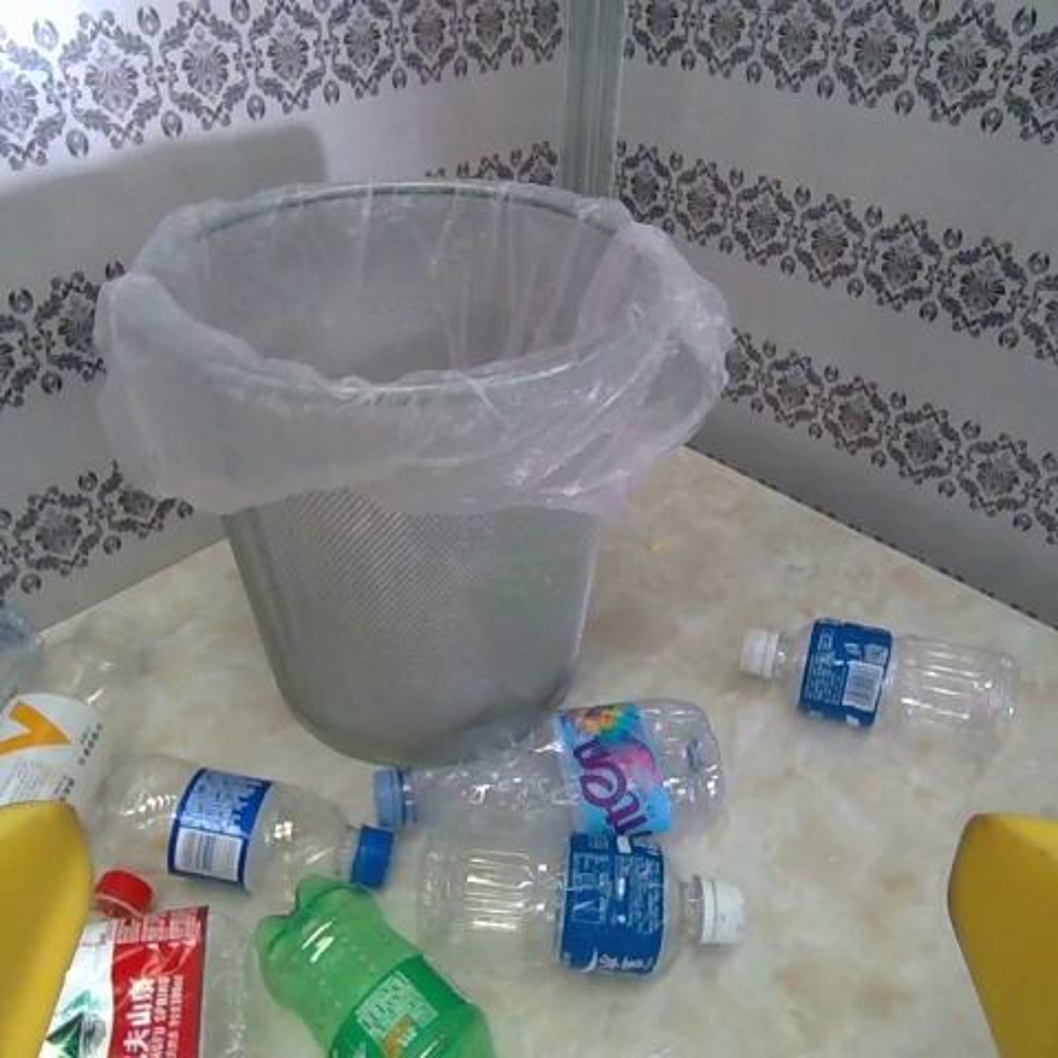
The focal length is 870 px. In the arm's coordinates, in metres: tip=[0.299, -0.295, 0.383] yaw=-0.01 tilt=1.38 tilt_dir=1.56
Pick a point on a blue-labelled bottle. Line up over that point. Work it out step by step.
Blue-labelled bottle: at (585, 898)
Spot straight below the gripper: below the picture
Gap right in the picture ~ 0.041 m
Gap up in the picture ~ 0.171 m
Picture right, in the arm's axes = (cos(yaw), sin(yaw)) = (cos(-0.01), sin(-0.01)) = (1.000, -0.010)
Picture up, in the arm's axes = (-sin(yaw), cos(yaw)) = (0.010, 1.000)
Move = gap right * picture right + gap up * picture up = 0.041 * (1.000, -0.010) + 0.171 * (0.010, 1.000) = (0.043, 0.171) m
Target = tip + move = (0.299, -0.295) + (0.043, 0.171) = (0.342, -0.124) m
Distance to move = sqrt(0.043**2 + 0.171**2) = 0.176 m
Lined up before moving (within 0.02 m)? 0.176 >= 0.02, so no
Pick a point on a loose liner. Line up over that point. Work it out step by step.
Loose liner: at (411, 419)
Spot straight below the gripper: below the picture
Gap right in the picture ~ -0.040 m
Gap up in the picture ~ 0.242 m
Picture right, in the arm's axes = (cos(yaw), sin(yaw)) = (cos(-0.01), sin(-0.01)) = (1.000, -0.010)
Picture up, in the arm's axes = (-sin(yaw), cos(yaw)) = (0.010, 1.000)
Move = gap right * picture right + gap up * picture up = -0.040 * (1.000, -0.010) + 0.242 * (0.010, 1.000) = (-0.038, 0.242) m
Target = tip + move = (0.299, -0.295) + (-0.038, 0.242) = (0.261, -0.053) m
Distance to move = sqrt((-0.038)**2 + 0.242**2) = 0.245 m
Lined up before moving (within 0.02 m)? 0.245 >= 0.02, so no
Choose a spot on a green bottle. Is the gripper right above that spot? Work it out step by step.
Green bottle: at (364, 981)
Spot straight below the gripper: below the picture
Gap right in the picture ~ -0.058 m
Gap up in the picture ~ 0.130 m
Picture right, in the arm's axes = (cos(yaw), sin(yaw)) = (cos(-0.01), sin(-0.01)) = (1.000, -0.010)
Picture up, in the arm's axes = (-sin(yaw), cos(yaw)) = (0.010, 1.000)
Move = gap right * picture right + gap up * picture up = -0.058 * (1.000, -0.010) + 0.130 * (0.010, 1.000) = (-0.057, 0.131) m
Target = tip + move = (0.299, -0.295) + (-0.057, 0.131) = (0.242, -0.164) m
Distance to move = sqrt((-0.057)**2 + 0.131**2) = 0.143 m
Lined up (within 0.02 m)? 0.143 >= 0.02, so no
